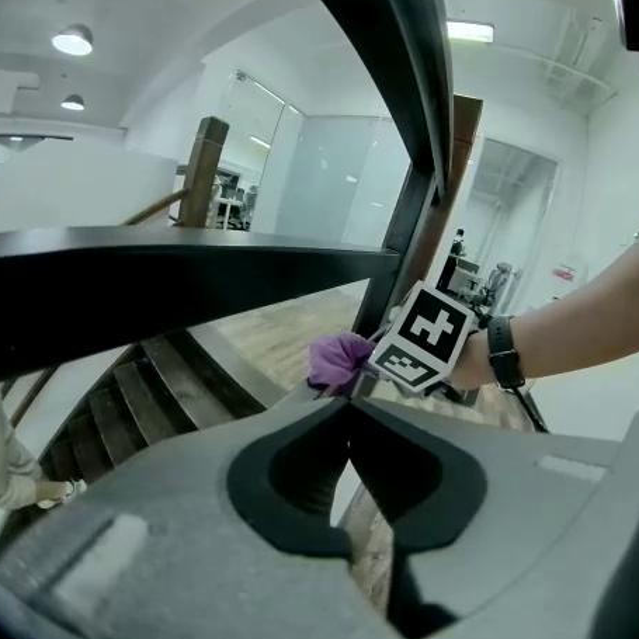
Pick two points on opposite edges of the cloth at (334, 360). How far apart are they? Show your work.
Real size ≈ 8.8 cm
Edges: (310, 350), (360, 372)
Size in the image = sqrt((360 - 310)^2 + (372 - 350)^2) = 55 px
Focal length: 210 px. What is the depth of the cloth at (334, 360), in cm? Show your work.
Distance = focal length * real size / size in the image = 210 * 8.8 / 55 = 33.6 cm
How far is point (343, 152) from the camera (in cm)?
247.5
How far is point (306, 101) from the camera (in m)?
2.434
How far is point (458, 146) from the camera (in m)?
0.446
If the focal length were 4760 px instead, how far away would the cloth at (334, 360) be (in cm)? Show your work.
Distance = focal length * real size / size in the image = 4760 * 8.8 / 55 = 761.6 cm
